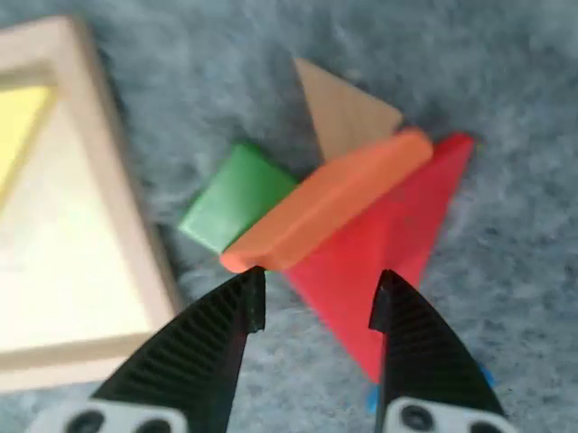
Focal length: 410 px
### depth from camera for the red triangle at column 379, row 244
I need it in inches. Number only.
5.3

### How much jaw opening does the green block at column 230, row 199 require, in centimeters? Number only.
2.0

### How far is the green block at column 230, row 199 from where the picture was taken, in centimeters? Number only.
13.0

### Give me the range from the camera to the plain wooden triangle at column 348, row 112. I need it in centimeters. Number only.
12.0

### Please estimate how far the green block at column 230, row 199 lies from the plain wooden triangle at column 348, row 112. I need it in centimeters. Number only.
4.5

